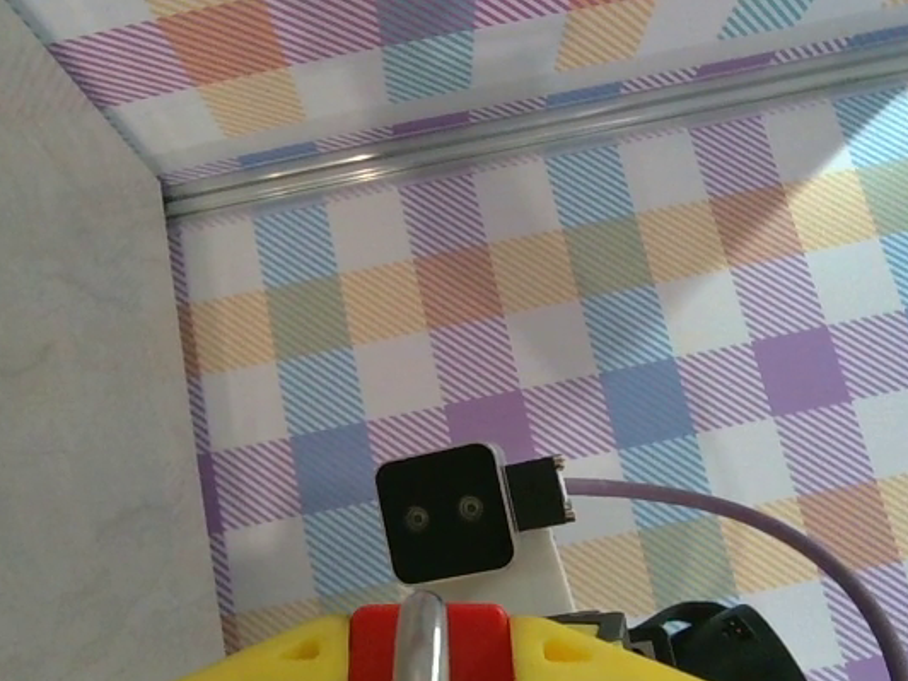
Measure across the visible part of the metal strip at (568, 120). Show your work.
True span ≈ 4.8 cm
Edges: (566, 106), (574, 148)
Span in the image = √((574 − 566)² + (148 − 106)²) = 43 px
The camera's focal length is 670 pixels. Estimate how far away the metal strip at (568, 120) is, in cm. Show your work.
Depth = focal length × true span ÷ span in the image = 670 × 4.8 ÷ 43 = 74.8 cm
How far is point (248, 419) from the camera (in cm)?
75.2
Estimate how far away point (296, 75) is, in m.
0.631
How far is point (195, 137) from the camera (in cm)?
68.6
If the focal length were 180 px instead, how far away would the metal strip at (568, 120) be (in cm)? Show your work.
Depth = focal length × true span ÷ span in the image = 180 × 4.8 ÷ 43 = 20.1 cm
